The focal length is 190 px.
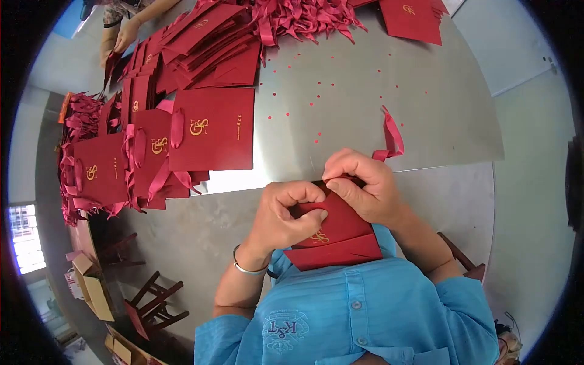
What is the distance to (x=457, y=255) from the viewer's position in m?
0.74

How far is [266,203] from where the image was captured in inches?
8.10

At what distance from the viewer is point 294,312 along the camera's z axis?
7.54 inches

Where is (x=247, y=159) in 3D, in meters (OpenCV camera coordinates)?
(-0.077, -0.040, 0.287)

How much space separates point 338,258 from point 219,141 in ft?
0.83

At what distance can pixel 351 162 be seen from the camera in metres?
0.19

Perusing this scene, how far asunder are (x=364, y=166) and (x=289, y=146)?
5.29 inches

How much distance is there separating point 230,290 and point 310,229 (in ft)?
0.64

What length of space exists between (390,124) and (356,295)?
262 mm

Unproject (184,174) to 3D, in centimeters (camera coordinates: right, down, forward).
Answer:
(-18.3, -1.6, 26.6)

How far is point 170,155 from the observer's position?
0.804ft

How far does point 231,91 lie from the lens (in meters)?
0.27

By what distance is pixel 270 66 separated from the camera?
11.34 inches

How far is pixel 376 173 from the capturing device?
19.0 centimetres

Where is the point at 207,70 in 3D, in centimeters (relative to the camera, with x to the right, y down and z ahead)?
(-15.1, -19.5, 24.8)

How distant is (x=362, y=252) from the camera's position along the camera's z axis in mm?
241

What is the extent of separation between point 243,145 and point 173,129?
0.12 m
